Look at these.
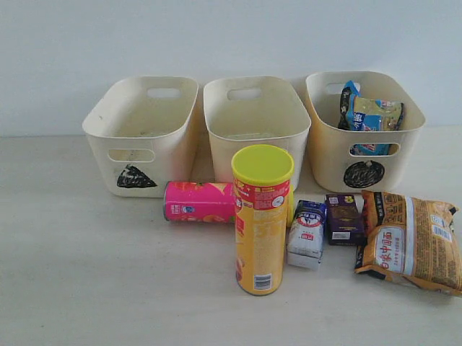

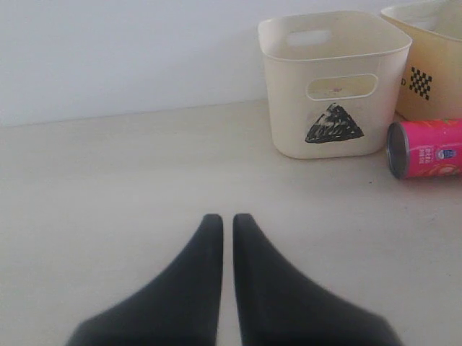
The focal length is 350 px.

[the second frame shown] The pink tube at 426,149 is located 31.7 cm from the end effector's fingertips.
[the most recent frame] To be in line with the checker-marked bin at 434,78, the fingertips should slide 24.7 cm right.
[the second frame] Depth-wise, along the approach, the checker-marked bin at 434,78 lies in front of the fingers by 34.0 cm.
